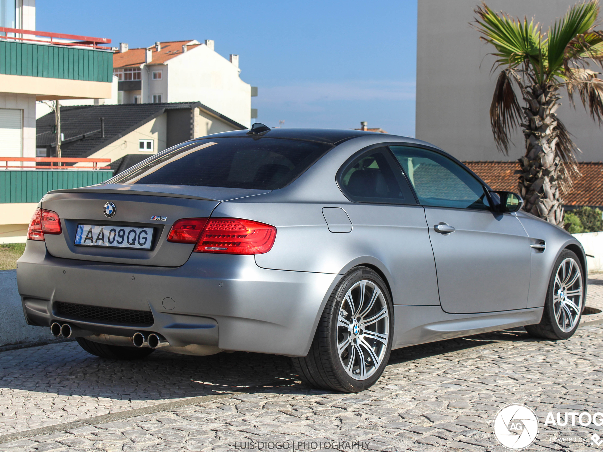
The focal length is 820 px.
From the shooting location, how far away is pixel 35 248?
16.9 ft

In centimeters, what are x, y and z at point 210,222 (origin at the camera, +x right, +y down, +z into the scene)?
(-50, -2, 452)

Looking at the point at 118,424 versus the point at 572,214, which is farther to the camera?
the point at 572,214

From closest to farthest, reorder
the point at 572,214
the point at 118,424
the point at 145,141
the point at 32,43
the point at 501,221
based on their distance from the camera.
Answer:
the point at 118,424
the point at 501,221
the point at 32,43
the point at 572,214
the point at 145,141

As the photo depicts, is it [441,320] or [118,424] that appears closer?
[118,424]

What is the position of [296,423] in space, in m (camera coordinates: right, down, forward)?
(-0.03, 1.05, 4.34)

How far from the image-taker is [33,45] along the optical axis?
908 inches

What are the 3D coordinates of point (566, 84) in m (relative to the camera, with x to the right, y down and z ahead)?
(3.20, -1.71, 9.87)

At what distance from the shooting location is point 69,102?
7971 centimetres

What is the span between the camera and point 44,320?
5029 mm

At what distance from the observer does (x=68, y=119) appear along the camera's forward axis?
5711 centimetres

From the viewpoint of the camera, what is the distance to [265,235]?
457 cm

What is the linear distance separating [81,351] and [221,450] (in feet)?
9.21

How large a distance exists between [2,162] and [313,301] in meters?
20.6

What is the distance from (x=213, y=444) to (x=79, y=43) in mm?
21920

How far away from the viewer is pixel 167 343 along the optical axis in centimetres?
458

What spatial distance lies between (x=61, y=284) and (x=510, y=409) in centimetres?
275

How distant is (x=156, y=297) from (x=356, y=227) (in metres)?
1.31

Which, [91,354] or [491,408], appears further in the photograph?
[91,354]

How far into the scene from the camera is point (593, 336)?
293 inches

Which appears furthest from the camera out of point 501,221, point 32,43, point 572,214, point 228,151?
point 572,214

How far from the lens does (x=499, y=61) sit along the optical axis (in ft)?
34.3

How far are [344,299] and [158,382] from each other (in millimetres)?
1393
